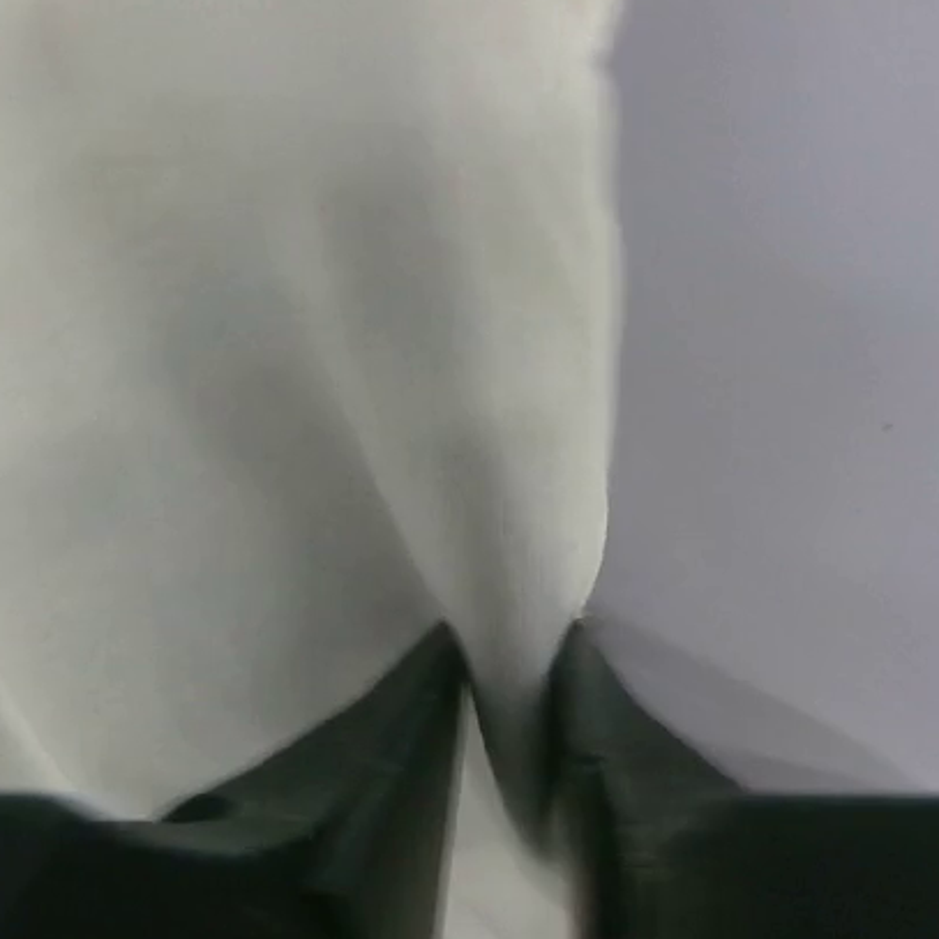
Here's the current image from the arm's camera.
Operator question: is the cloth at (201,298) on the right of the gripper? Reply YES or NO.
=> NO
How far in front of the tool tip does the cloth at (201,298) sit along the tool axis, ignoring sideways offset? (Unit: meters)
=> 0.059
